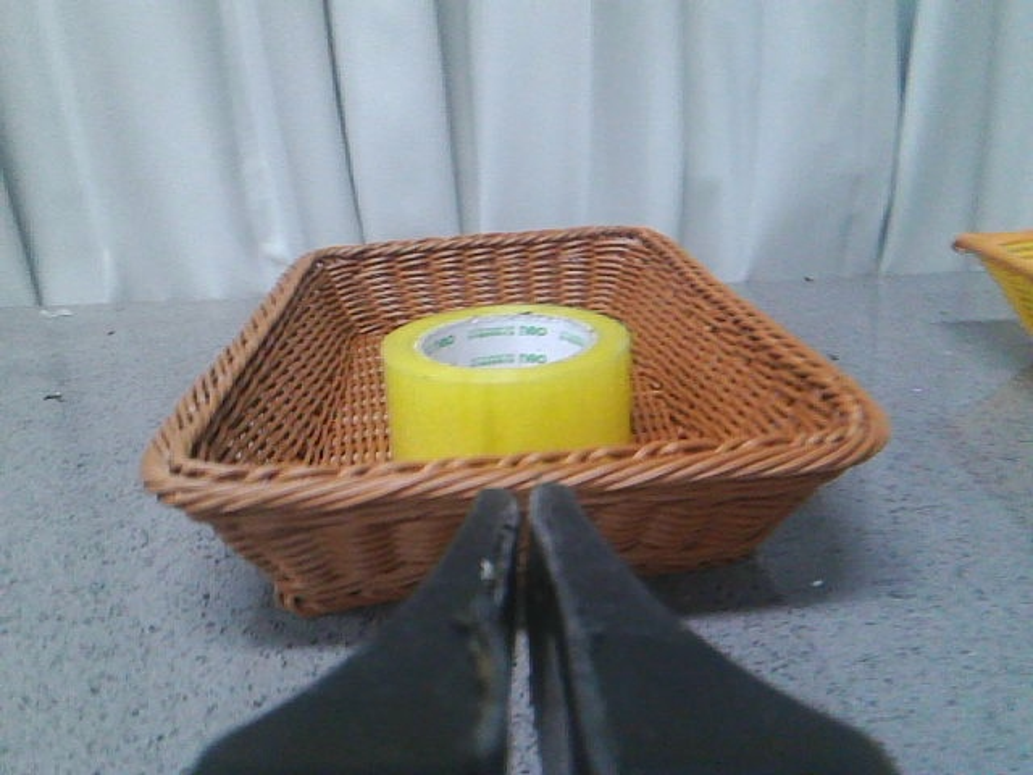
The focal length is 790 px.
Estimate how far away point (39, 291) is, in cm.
68.3
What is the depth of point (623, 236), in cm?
54.0
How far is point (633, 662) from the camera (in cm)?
6.6
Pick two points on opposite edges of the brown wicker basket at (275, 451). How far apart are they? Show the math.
True span ≈ 24.1 cm
Opposite edges: (146, 452), (835, 369)
Apparent span = √((835 - 146)² + (452 - 369)²) = 694 px
